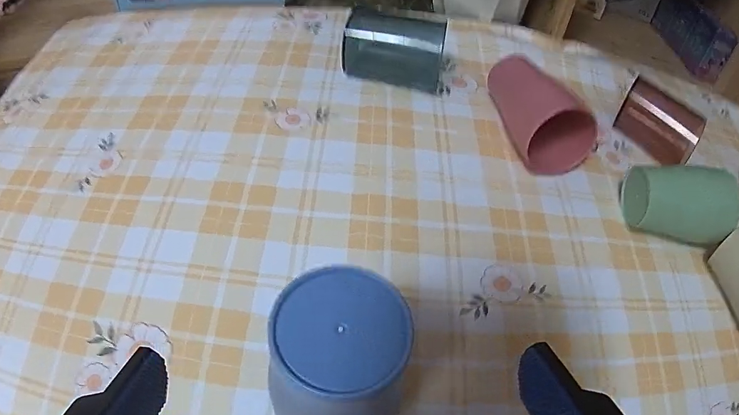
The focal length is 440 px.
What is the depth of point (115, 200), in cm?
30.1
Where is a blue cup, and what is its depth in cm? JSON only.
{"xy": [339, 362], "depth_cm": 14.2}
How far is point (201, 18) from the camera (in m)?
0.463
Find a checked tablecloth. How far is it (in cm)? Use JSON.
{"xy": [215, 191], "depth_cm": 30.8}
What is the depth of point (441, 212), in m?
0.306
